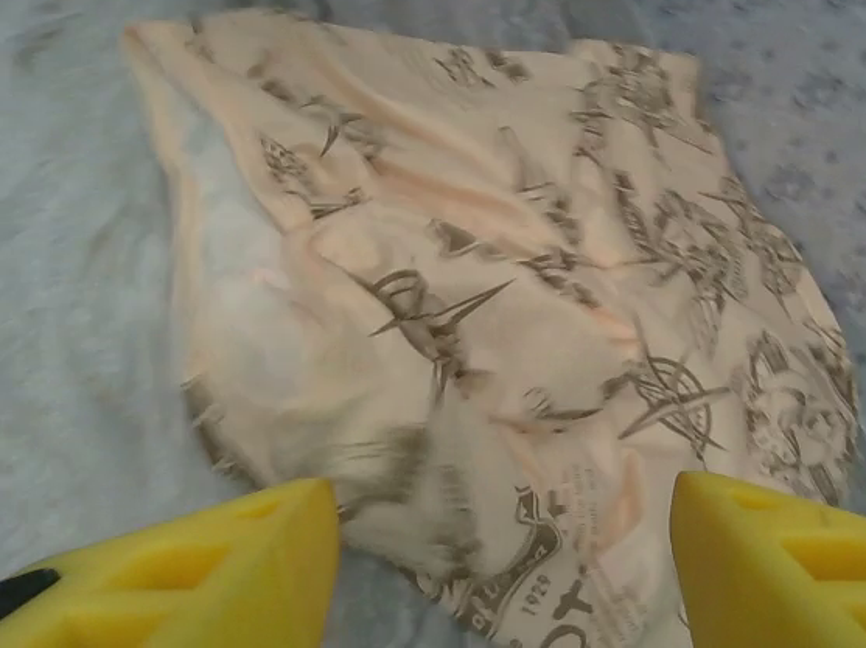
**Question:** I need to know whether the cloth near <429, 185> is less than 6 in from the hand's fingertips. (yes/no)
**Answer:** No

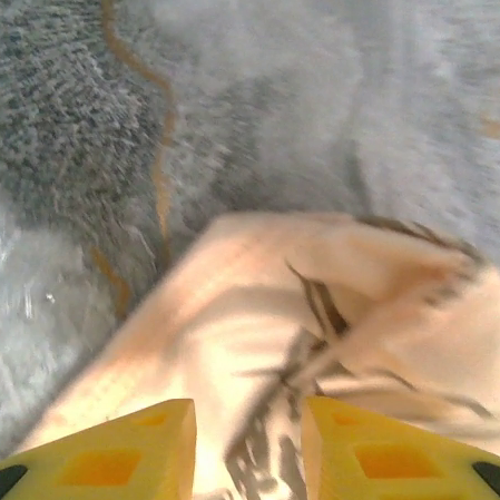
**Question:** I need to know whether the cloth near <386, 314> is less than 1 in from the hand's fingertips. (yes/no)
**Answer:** No

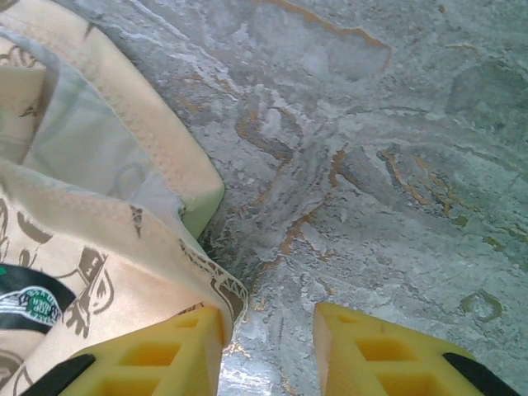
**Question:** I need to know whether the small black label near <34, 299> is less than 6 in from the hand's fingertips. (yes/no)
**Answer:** Yes

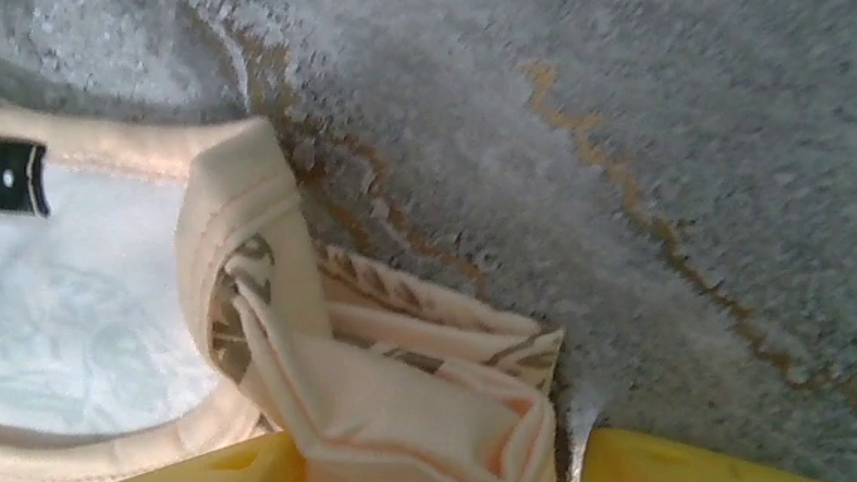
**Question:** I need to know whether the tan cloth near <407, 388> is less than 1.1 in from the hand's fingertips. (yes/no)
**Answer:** Yes

